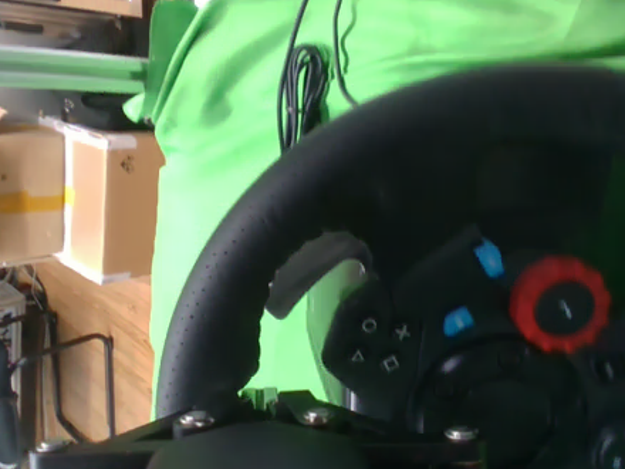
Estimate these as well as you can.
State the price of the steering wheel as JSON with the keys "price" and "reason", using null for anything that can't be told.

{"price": null, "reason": "The price can't be told from the photo."}

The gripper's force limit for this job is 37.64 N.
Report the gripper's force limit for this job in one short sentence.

The gripper's force limit is 37.64 N.

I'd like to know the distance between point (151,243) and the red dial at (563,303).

1706 mm

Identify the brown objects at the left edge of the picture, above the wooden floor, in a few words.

Cardboard boxes

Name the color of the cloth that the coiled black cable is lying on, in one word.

Green

